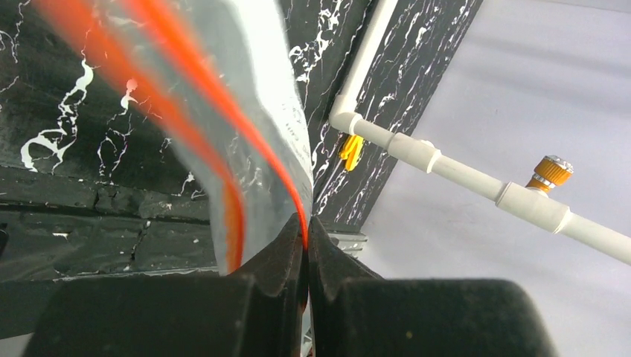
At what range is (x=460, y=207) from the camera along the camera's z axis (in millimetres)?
811

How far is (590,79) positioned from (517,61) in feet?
0.513

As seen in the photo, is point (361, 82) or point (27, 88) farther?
point (361, 82)

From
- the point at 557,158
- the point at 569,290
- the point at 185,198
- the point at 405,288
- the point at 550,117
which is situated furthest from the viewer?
the point at 550,117

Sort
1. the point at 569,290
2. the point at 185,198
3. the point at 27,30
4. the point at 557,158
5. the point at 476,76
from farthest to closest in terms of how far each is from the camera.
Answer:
the point at 476,76, the point at 569,290, the point at 557,158, the point at 185,198, the point at 27,30

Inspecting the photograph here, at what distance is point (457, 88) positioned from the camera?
0.861 meters

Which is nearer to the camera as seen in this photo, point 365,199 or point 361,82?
point 361,82

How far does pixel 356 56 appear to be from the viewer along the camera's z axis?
473 mm

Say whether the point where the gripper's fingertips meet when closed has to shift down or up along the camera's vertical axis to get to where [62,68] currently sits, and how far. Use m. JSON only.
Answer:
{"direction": "up", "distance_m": 0.097}

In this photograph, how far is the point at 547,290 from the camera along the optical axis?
69.9cm

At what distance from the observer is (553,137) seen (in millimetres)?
740

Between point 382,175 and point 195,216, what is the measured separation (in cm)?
53.5

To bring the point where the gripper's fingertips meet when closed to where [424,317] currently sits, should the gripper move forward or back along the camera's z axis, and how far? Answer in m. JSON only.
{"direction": "back", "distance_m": 0.119}

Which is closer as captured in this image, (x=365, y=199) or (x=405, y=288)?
(x=405, y=288)

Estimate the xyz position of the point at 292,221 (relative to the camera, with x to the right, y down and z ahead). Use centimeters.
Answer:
(-0.7, 1.6, 12.7)

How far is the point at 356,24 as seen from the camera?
0.457 m

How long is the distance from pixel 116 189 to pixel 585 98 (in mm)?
935

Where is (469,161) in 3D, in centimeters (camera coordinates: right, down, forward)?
(41.0, -5.1, 81.8)

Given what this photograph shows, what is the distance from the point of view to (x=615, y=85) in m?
0.703

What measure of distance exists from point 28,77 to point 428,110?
830 millimetres

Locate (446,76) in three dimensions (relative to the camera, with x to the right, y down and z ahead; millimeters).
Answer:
(365, -279, 852)

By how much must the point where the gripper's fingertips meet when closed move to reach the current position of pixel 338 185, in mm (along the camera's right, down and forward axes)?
(59, -10, 492)

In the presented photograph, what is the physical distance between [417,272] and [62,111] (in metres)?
0.813

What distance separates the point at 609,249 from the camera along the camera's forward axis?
1.065 ft

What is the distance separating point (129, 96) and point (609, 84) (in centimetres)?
94.0

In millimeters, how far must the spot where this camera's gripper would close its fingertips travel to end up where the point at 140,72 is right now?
209

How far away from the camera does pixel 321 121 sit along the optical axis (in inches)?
19.63
